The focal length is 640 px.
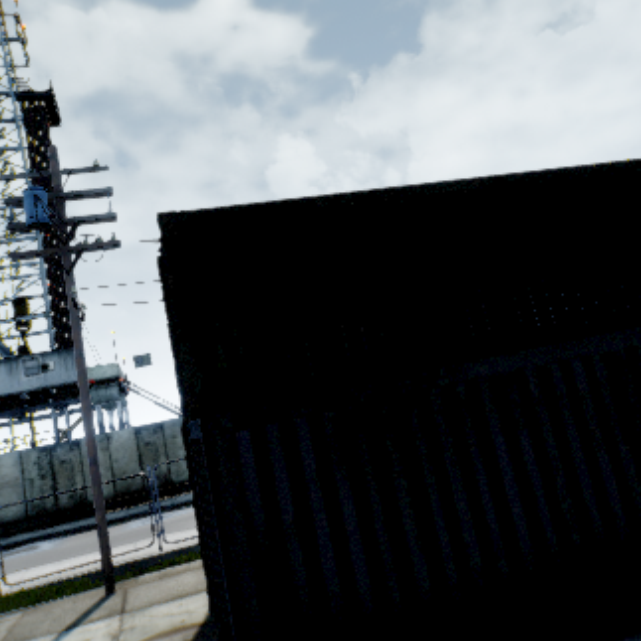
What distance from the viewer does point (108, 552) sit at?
1352cm

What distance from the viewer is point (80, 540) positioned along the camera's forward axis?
923 inches

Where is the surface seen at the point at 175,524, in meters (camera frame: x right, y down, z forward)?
(-4.98, 6.92, 22.42)

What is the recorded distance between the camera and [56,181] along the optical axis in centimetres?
1442

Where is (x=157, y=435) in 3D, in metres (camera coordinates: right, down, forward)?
(-7.57, 5.23, 30.03)

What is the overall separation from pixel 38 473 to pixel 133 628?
20.2 meters

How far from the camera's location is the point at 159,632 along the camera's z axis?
10215 mm

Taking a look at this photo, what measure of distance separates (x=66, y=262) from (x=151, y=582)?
23.3 feet

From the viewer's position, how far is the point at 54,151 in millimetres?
14527

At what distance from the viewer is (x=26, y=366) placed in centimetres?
3246

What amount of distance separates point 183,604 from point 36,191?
29.4 ft

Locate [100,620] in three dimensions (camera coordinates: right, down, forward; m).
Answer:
(-3.88, 5.22, 11.62)

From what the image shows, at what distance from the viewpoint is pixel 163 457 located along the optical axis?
2995 centimetres

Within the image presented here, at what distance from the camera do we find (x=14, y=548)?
25028mm

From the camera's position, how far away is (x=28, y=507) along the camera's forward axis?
28.2m
